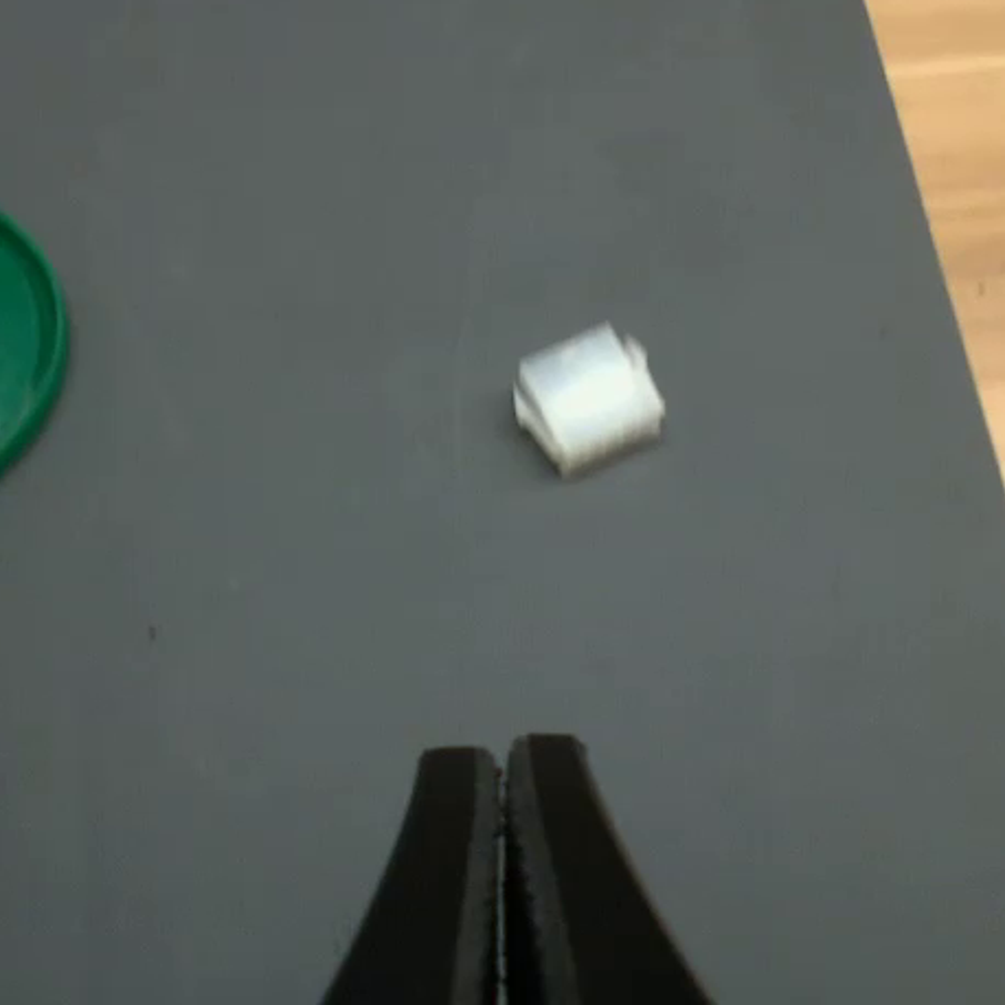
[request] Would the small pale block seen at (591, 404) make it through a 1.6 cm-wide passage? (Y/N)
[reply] N
